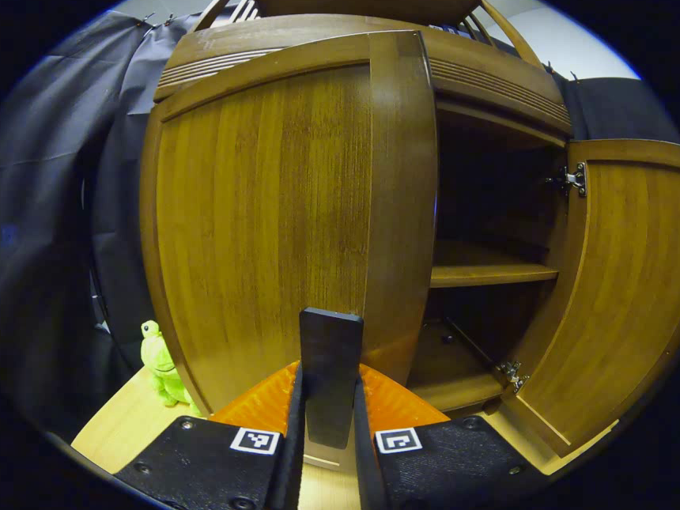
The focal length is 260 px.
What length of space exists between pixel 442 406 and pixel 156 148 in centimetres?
55.3

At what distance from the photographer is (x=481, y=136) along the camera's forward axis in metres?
0.28

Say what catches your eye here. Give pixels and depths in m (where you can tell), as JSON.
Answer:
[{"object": "shelves", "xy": [489, 273], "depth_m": 0.260}, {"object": "light wood floor", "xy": [124, 429]}, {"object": "wooden shoe cabinet", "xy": [496, 81]}, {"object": "green plush frog", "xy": [160, 362], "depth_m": 0.320}]

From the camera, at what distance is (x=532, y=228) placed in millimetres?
306

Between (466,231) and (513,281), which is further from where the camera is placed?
(466,231)

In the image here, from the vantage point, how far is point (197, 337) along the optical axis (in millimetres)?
213

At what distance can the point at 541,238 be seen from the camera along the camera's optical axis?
28.7 cm

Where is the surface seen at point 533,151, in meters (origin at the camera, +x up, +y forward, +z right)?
(0.178, 0.276, 0.304)

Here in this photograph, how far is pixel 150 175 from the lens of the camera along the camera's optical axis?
178mm

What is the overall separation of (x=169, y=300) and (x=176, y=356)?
97mm

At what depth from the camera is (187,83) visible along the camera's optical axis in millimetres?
163

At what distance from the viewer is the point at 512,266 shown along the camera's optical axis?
287 millimetres

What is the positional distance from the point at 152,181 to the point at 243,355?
0.20 m

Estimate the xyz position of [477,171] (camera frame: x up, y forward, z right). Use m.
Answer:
(0.195, 0.451, 0.291)

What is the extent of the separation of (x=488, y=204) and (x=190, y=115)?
498mm

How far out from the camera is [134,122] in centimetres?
39.5

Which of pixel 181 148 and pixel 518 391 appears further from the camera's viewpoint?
pixel 518 391

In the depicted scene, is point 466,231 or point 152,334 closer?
point 152,334
